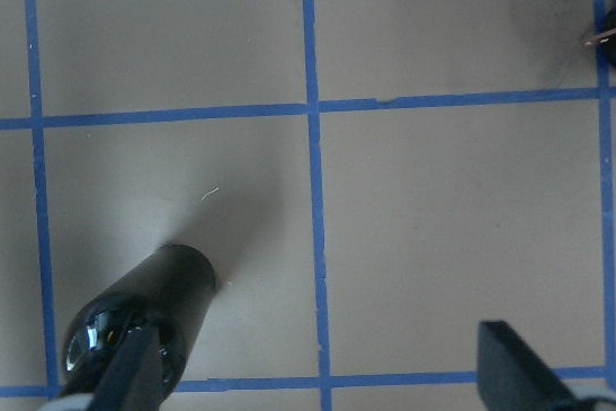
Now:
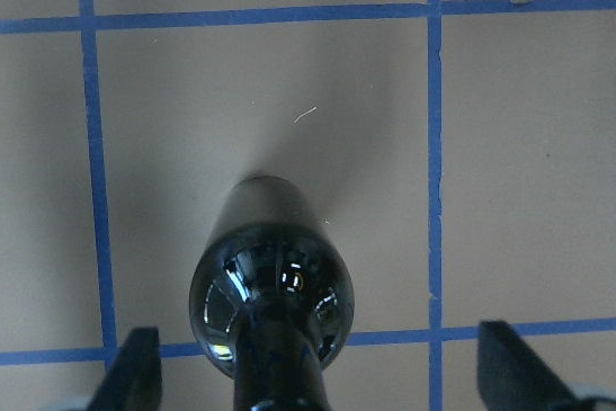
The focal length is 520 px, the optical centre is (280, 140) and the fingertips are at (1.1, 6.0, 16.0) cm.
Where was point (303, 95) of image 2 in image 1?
[208, 178]
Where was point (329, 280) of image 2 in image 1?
[163, 339]
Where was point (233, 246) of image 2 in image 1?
[99, 306]
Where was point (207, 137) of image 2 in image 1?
[131, 213]
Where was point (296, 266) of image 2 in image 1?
[138, 328]
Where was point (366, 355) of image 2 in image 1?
[264, 398]
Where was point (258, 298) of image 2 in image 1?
[101, 348]
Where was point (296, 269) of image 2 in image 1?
[137, 330]
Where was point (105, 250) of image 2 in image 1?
[49, 304]
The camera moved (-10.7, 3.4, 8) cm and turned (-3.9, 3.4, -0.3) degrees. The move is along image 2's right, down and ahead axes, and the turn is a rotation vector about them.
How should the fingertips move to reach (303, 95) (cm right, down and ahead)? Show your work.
Same point in image 1: (208, 178)
Lens distortion: small
Corrected for the turn = (208, 178) rotated by (3.9, -3.4, 0.3) degrees = (176, 142)
Disparity in x = 176 - 303 = -127 px
Pixels from centre = 176 - 280 = -104 px
Depth = (focal length × move right - pixels from centre × move ahead) / disparity = (520 × (-10.7) - (-104) × 8) / (-127) = (-5564 - (-832)) / (-127) = -4732 / (-127) = 37.3 cm
Right of the camera = (x - centre x) × depth / focal length = (303 - 280) × 37.3 / 520 = 1.6 cm
Down from the camera = (y - centre y) × depth / focal length = (95 - 140) × 37.3 / 520 = -3.2 cm
From the fingertips = (right, down, depth) - fingertips = (1.6, -3.2, 37.3) - (1.1, 6.0, 16.0) = (0.5, -9.2, 21.3) cm
Would the fingertips close on that exact spot? no
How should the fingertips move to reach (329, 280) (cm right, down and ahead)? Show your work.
Same point in image 1: (163, 339)
Lens distortion: small
Corrected for the turn = (163, 339) rotated by (3.9, -3.4, 0.3) degrees = (132, 301)
Disparity in x = 132 - 329 = -197 px
Pixels from centre = 132 - 280 = -148 px
Depth = (focal length × move right - pixels from centre × move ahead) / disparity = (520 × (-10.7) - (-148) × 8) / (-197) = (-5564 - (-1184)) / (-197) = -4380 / (-197) = 22.2 cm
Right of the camera = (x - centre x) × depth / focal length = (329 - 280) × 22.2 / 520 = 2.1 cm
Down from the camera = (y - centre y) × depth / focal length = (280 - 140) × 22.2 / 520 = 6.0 cm
From the fingertips = (right, down, depth) - fingertips = (2.1, 6.0, 22.2) - (1.1, 6.0, 16.0) = (1.0, 0.0, 6.2) cm
Would the fingertips close on that exact spot? no
